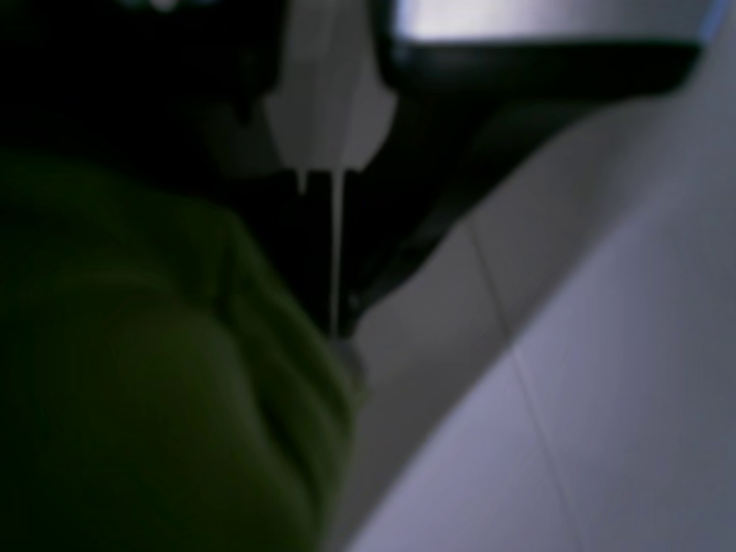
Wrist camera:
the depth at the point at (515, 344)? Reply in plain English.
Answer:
Its depth is about 18.0 cm.
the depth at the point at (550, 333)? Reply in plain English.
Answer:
Its depth is about 18.6 cm.
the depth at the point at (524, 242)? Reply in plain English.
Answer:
Its depth is about 17.7 cm.
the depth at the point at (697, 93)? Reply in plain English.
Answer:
Its depth is about 20.5 cm.
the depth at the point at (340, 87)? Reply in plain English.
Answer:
Its depth is about 14.4 cm.
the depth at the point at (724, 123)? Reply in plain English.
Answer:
Its depth is about 21.3 cm.
